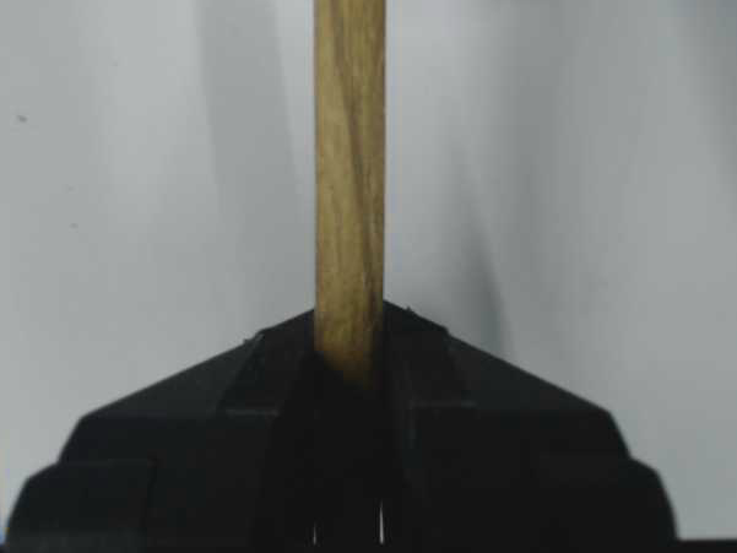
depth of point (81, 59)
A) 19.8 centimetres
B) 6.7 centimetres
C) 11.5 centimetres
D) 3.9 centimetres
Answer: A) 19.8 centimetres
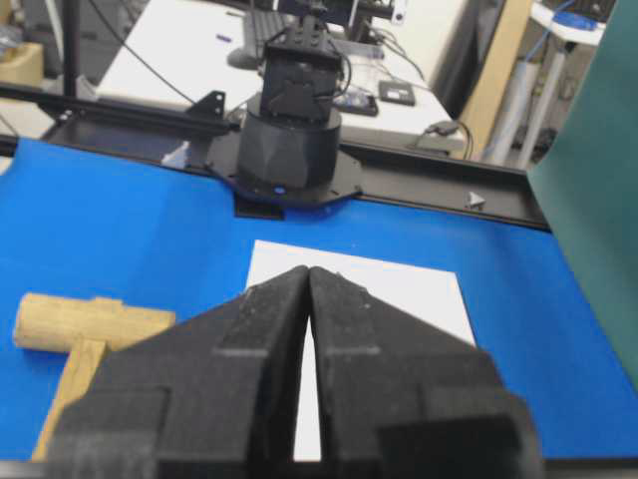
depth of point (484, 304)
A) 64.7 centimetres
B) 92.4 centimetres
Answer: A) 64.7 centimetres
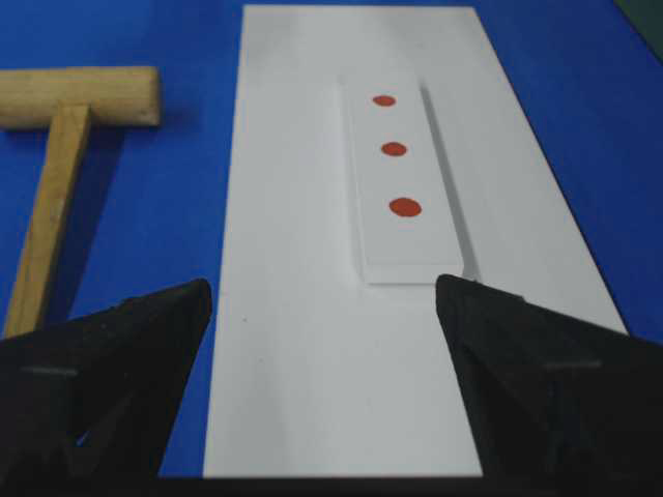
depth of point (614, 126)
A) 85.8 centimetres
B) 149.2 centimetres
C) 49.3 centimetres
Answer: C) 49.3 centimetres
